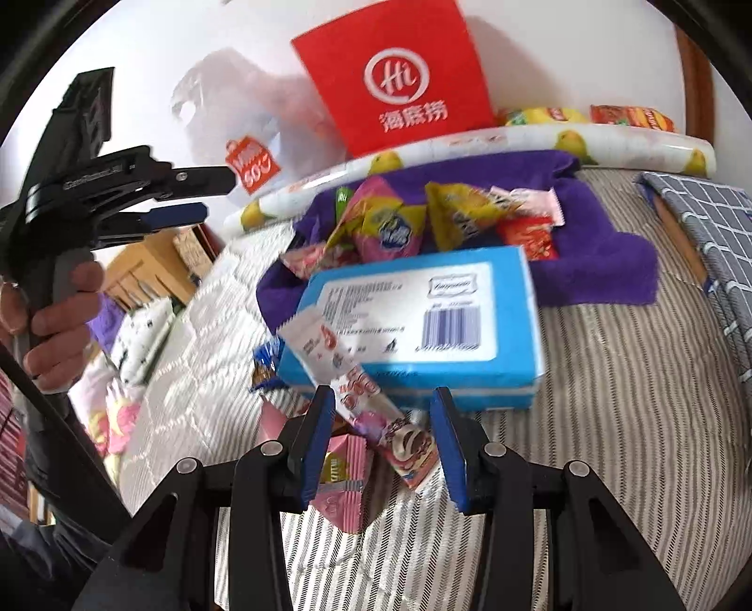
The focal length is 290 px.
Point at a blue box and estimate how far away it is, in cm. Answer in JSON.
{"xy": [404, 301], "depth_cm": 16.6}
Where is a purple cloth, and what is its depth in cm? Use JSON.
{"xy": [602, 263], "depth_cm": 15.7}
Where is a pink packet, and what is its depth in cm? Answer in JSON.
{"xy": [343, 475], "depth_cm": 13.4}
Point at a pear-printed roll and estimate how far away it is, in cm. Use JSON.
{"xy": [517, 141], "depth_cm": 27.6}
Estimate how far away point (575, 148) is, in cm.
25.0
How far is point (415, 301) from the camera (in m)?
0.163
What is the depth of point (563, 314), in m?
0.186
